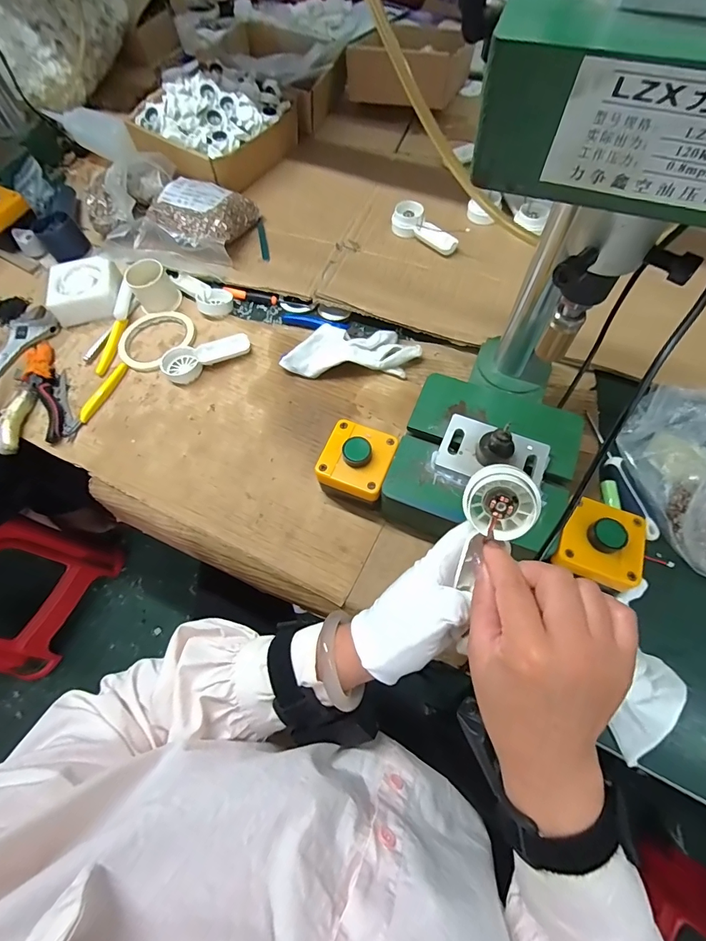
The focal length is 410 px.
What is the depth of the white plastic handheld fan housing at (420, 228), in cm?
59.0
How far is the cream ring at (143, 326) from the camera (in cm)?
54.8
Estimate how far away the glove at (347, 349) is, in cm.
50.8
